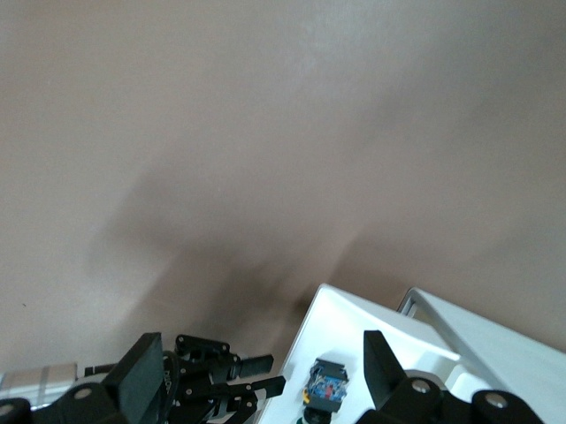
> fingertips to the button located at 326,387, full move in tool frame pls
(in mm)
right: 54 mm; down: 135 mm; forward: 163 mm
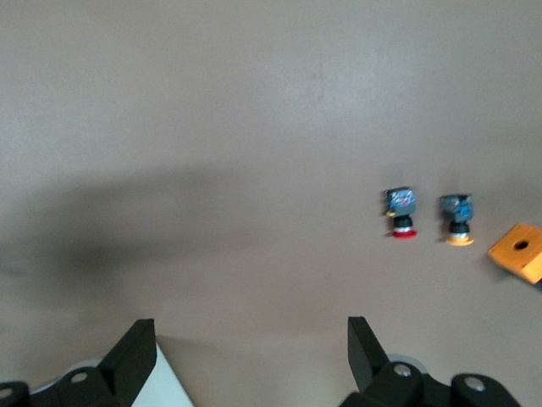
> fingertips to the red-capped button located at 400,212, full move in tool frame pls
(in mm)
right: 210 mm; up: 9 mm; forward: 338 mm
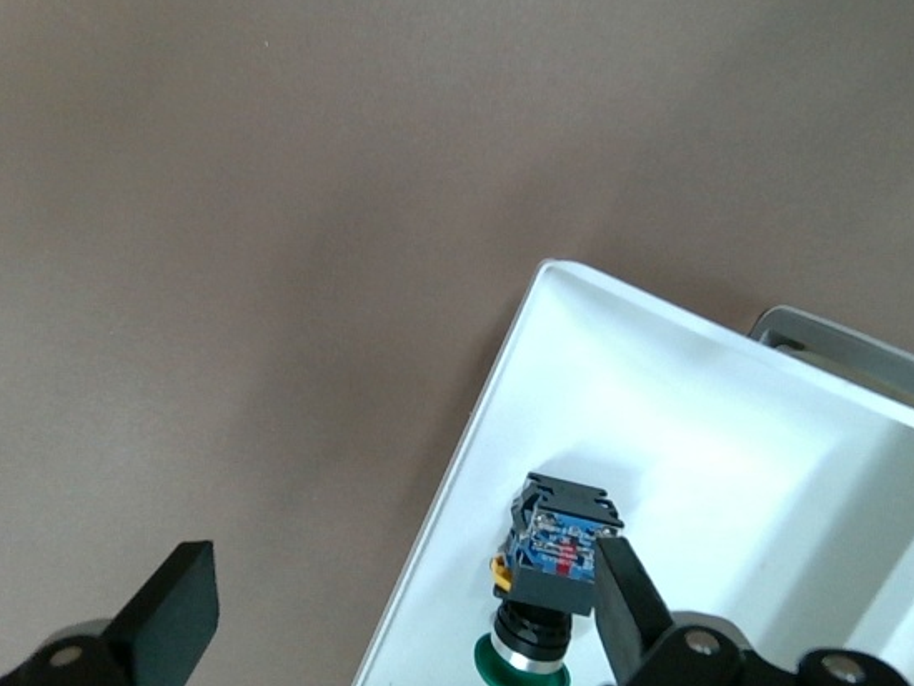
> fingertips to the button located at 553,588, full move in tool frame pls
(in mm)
right: 49 mm; down: 44 mm; forward: 58 mm
